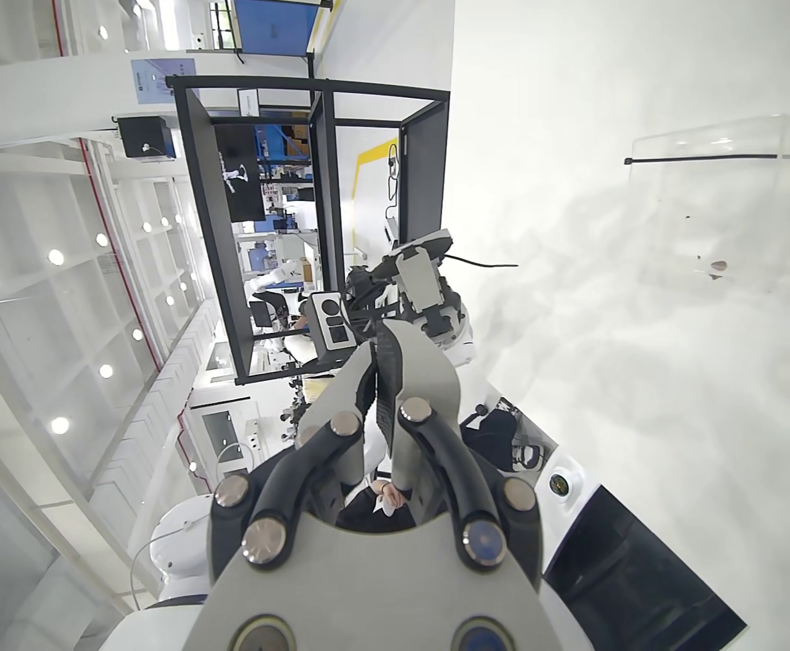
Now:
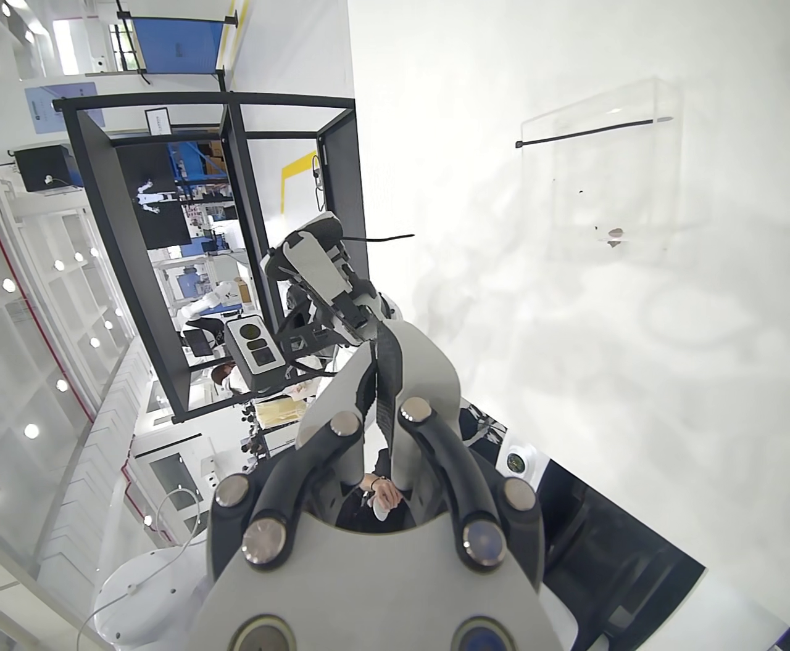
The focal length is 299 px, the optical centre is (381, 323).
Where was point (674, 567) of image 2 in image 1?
[708, 623]
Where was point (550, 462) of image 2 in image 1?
[600, 489]
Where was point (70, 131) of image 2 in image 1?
[179, 107]
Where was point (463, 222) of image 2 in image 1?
[547, 232]
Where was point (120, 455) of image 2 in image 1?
[178, 404]
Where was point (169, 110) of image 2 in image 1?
[260, 90]
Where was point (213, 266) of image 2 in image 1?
[281, 244]
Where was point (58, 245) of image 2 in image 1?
[148, 209]
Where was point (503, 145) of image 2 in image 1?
[606, 158]
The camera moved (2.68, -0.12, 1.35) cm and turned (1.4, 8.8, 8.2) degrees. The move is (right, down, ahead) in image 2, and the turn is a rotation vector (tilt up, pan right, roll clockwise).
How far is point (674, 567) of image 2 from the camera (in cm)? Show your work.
Same point in image 1: (708, 623)
Lens distortion: too large to triangulate
Estimated depth ≈ 43.3 cm
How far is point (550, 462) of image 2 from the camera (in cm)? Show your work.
Same point in image 1: (600, 489)
Lens distortion: too large to triangulate
Estimated depth ≈ 55.9 cm
